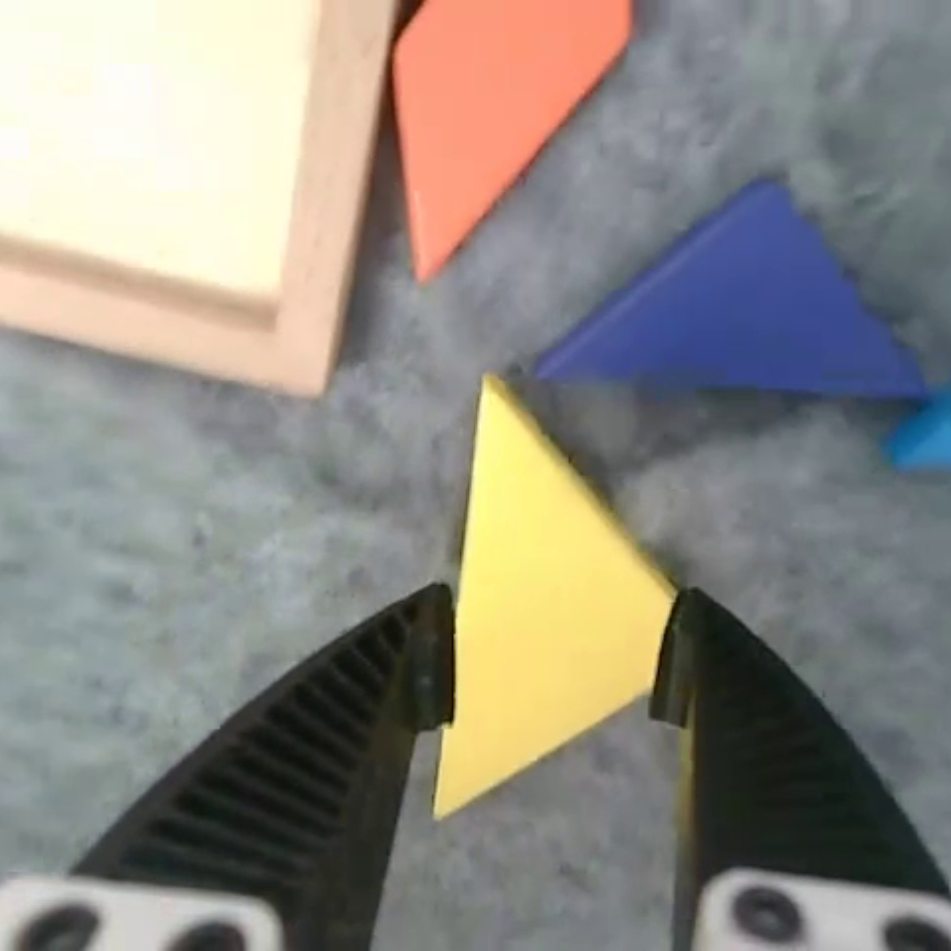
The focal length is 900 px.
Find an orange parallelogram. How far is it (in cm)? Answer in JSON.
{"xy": [496, 102], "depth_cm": 13.5}
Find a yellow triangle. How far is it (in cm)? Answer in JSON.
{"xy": [545, 575], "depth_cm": 16.7}
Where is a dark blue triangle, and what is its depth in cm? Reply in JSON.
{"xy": [743, 319], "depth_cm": 14.9}
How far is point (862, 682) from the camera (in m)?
0.18
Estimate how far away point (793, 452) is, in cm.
16.5
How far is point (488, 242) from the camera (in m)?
0.15
